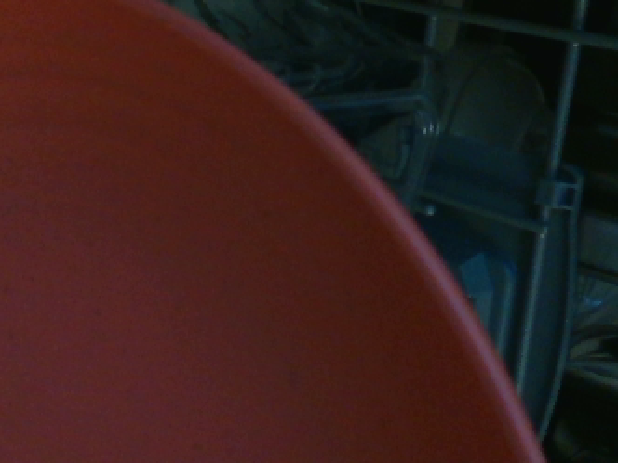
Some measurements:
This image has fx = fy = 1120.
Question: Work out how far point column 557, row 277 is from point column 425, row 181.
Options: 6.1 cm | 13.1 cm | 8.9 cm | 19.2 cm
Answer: 6.1 cm

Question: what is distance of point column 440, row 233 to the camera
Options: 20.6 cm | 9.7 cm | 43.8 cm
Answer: 43.8 cm

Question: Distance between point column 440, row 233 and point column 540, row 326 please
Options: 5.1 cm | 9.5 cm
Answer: 5.1 cm

